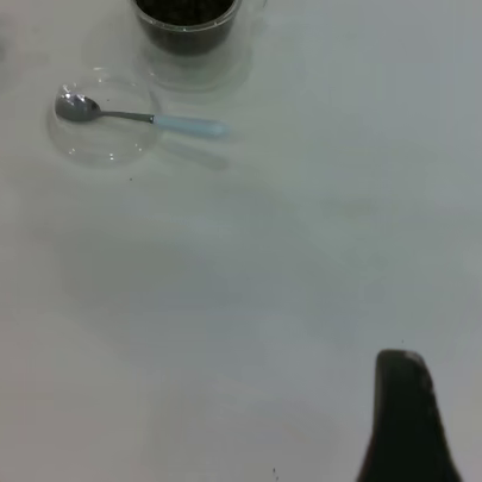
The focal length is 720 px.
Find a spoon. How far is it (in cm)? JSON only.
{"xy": [76, 107], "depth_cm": 56.6}
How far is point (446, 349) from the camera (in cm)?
48.4
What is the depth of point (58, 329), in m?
0.476
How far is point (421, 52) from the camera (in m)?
0.627
